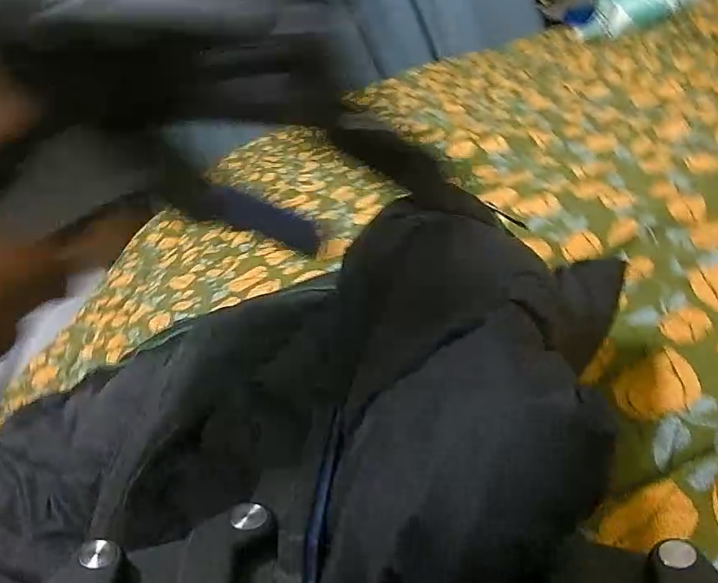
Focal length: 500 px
From where the picture was taken, point [335, 234] is about 62.7cm away.
Of point [29, 77] and point [666, 530], the more remote from the camera is point [666, 530].
The actual distance between point [666, 530] and point [335, 234] is close to 52.4cm.
Comparing point [420, 39] with point [657, 124], the nearer to the camera is point [657, 124].
The Euclidean distance from point [29, 77] to point [621, 562] measures 16.7cm.
